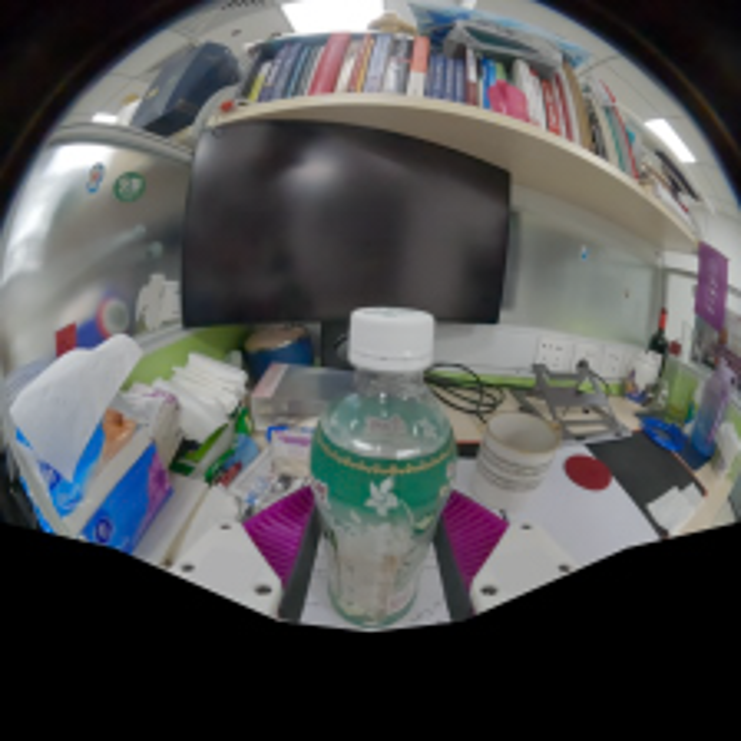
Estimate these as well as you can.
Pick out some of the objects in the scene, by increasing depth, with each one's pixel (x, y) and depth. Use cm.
1. white ceramic cup: [517, 448]; 23.9 cm
2. red round coaster: [587, 471]; 31.0 cm
3. black computer monitor: [282, 219]; 35.1 cm

